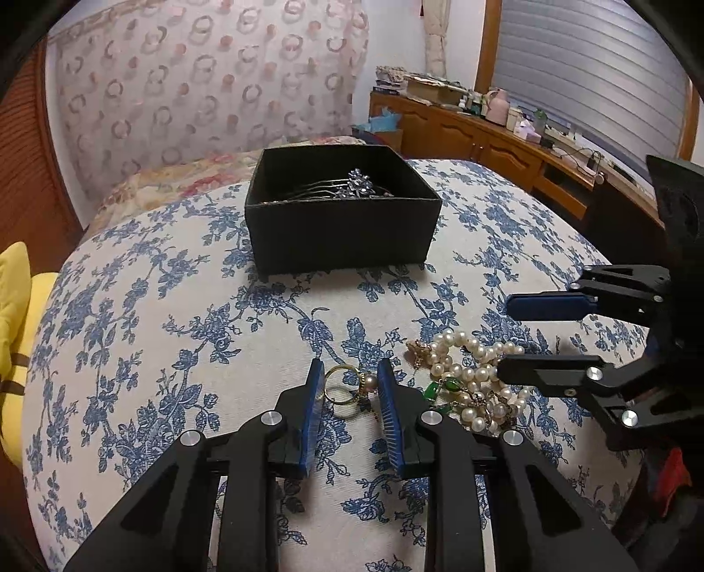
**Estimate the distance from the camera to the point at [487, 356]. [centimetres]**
14.0 centimetres.

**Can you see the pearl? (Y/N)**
Y.

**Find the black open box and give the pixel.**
[343, 237]

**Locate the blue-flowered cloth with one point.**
[154, 329]

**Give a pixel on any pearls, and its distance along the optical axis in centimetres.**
[466, 364], 14.9 centimetres

